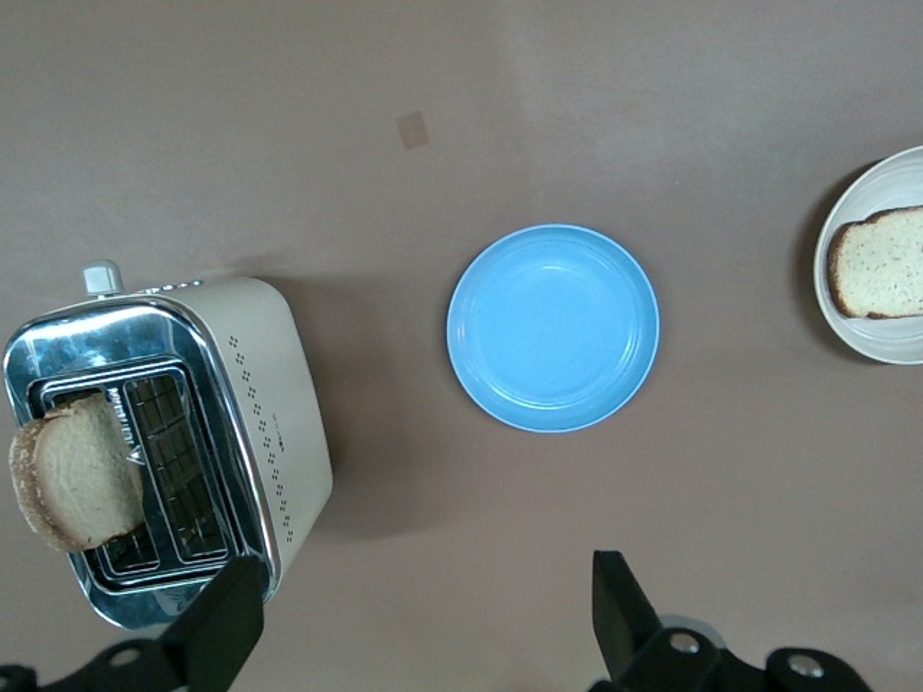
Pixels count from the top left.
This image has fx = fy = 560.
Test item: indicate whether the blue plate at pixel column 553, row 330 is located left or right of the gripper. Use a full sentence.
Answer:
Relative to the gripper, the blue plate at pixel column 553, row 330 is on the right.
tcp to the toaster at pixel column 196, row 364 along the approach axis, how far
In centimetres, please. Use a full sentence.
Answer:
In the gripper's forward direction, the gap from the tips to the toaster at pixel column 196, row 364 measures 21.4 cm.
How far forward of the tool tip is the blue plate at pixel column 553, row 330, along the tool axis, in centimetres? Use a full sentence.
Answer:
Depth-wise, along the approach, the blue plate at pixel column 553, row 330 lies in front of the fingers by 38.5 cm.
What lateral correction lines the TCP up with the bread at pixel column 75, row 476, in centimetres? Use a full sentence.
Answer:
To line the gripper up with the bread at pixel column 75, row 476, it needs to move 25.1 cm to the left.
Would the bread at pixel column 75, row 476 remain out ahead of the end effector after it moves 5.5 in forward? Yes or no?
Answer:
yes
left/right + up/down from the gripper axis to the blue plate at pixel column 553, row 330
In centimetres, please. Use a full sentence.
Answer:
The sideways and vertical offset from the gripper's axis to the blue plate at pixel column 553, row 330 is 9.4 cm to the right and 4.9 cm up.
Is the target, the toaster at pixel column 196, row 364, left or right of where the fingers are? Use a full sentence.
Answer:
For alignment with the toaster at pixel column 196, row 364, the direction of travel is left.
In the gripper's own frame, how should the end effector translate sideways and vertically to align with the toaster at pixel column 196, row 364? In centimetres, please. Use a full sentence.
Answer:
To center the toaster at pixel column 196, row 364 on the tool axis, the gripper moves 17.1 cm to the left and 3.6 cm up.
